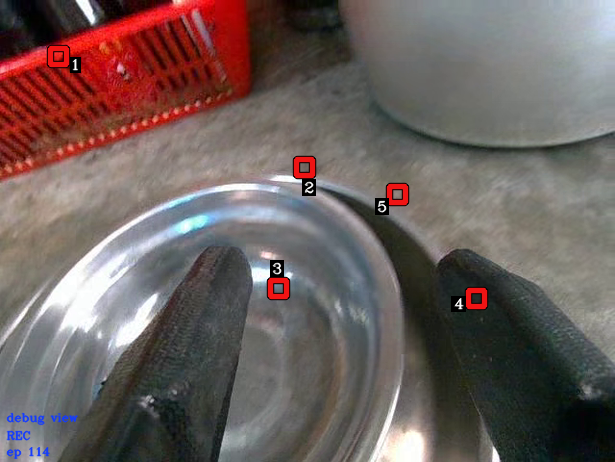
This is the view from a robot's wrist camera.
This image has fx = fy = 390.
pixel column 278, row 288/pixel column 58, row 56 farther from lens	pixel column 58, row 56
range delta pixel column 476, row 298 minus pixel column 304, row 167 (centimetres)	-16.8
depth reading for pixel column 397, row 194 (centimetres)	21.2
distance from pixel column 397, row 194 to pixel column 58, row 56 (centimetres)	23.7
